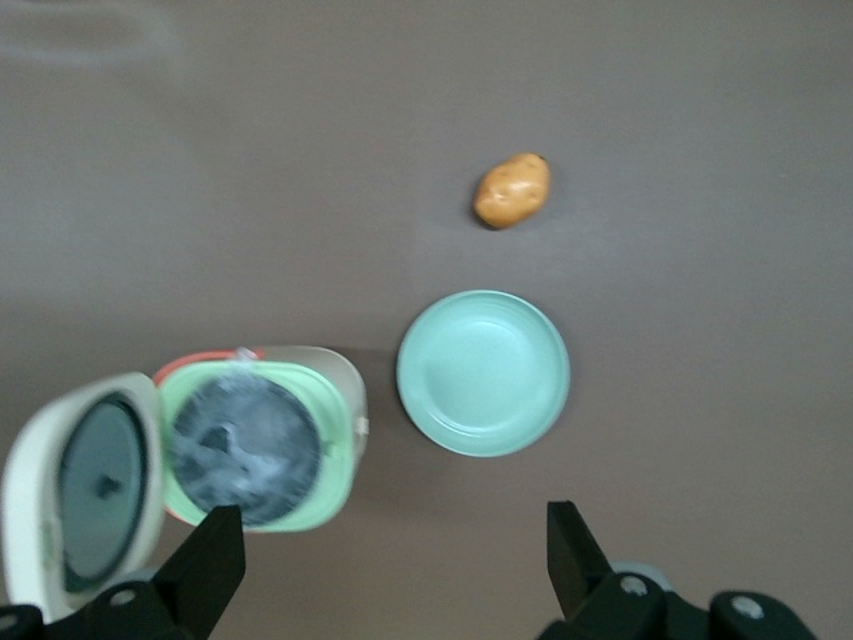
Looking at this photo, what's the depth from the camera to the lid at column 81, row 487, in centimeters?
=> 37.7cm
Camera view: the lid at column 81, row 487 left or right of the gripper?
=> left
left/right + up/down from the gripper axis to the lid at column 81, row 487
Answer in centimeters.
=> left by 25.1cm and down by 9.8cm
